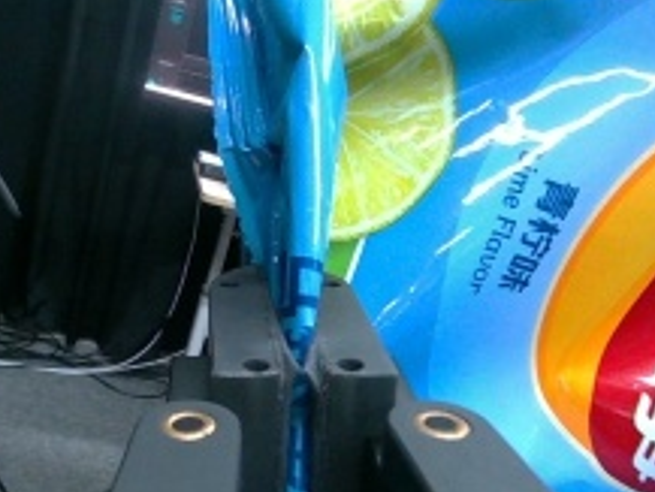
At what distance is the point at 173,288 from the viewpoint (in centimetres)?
198.6

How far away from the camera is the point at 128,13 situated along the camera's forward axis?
1785 millimetres

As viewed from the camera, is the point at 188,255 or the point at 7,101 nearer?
the point at 7,101

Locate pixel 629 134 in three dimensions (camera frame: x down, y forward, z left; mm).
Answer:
(-24, 157, -64)

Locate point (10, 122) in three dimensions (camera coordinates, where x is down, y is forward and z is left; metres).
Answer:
(-0.293, 1.445, 0.737)

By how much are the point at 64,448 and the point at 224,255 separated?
67.9 centimetres

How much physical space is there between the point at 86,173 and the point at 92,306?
1.391 feet

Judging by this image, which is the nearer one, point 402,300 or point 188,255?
point 402,300

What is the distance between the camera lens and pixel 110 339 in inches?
79.09

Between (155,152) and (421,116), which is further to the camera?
(155,152)

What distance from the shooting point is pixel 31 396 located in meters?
1.664

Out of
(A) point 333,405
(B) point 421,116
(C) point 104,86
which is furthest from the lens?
(C) point 104,86

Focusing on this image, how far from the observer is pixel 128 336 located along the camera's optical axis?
2010 mm

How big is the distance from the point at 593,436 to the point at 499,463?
0.368 ft

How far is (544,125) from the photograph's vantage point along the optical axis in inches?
5.98

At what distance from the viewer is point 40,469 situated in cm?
140.9

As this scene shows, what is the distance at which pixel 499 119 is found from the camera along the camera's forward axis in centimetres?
14.9

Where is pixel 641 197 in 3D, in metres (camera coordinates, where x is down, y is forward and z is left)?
(-0.010, 0.160, -0.068)

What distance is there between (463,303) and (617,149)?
0.047 metres

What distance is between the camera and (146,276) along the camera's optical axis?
1969mm

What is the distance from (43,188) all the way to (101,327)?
47.4 cm

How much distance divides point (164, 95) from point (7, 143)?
413mm

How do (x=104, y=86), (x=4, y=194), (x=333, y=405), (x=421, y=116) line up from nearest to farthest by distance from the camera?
(x=333, y=405), (x=421, y=116), (x=4, y=194), (x=104, y=86)
